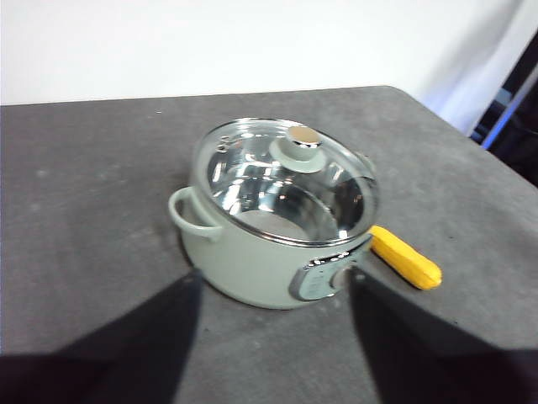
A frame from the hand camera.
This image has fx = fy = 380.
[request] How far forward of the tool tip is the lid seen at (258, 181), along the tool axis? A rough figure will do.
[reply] 17 inches
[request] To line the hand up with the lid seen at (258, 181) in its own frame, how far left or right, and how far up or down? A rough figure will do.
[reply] 1 inch left, 4 inches down
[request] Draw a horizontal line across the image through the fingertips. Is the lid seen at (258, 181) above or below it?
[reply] above
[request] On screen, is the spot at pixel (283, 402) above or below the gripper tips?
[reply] below
